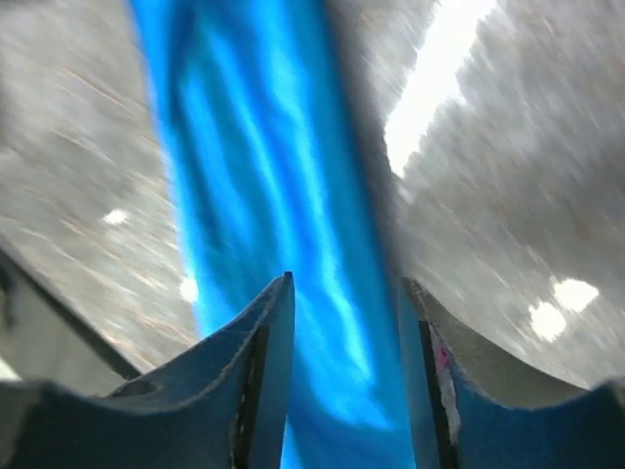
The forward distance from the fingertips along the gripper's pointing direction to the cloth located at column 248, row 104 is 2.3 inches.
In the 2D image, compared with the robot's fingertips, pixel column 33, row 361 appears lower.
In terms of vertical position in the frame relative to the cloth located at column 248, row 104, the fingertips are further down.
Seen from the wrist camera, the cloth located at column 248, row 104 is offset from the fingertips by 1.3 inches to the left.
